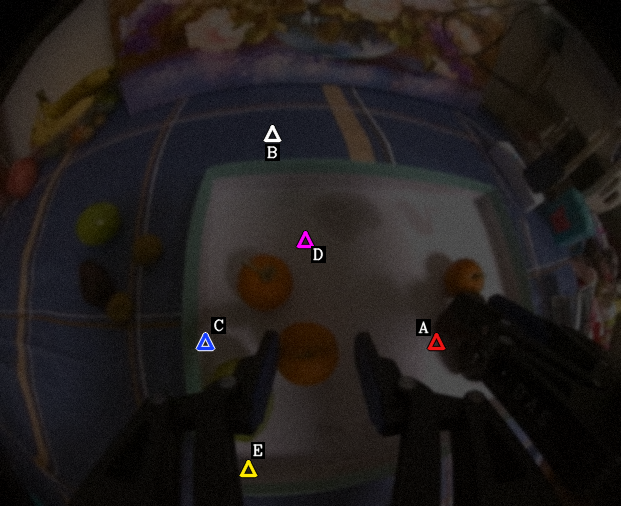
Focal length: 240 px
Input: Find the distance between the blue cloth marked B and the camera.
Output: Approximately 209mm.
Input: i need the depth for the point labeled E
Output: Approximately 123mm.
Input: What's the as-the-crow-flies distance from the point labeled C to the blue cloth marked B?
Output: Approximately 200mm.
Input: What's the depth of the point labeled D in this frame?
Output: Approximately 179mm.
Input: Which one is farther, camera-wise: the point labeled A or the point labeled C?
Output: The point labeled A.
